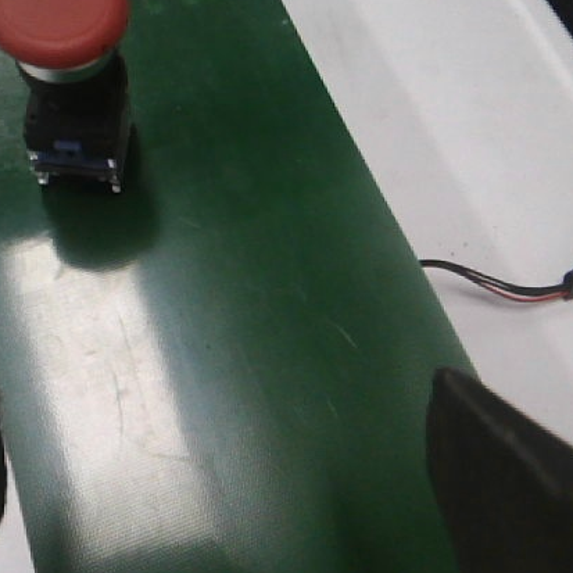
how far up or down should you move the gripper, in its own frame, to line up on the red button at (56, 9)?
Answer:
Move 65 millimeters up.
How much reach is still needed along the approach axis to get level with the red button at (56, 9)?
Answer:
93 millimeters or so.
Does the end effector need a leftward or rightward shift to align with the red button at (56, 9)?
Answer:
It's left for the red button at (56, 9).
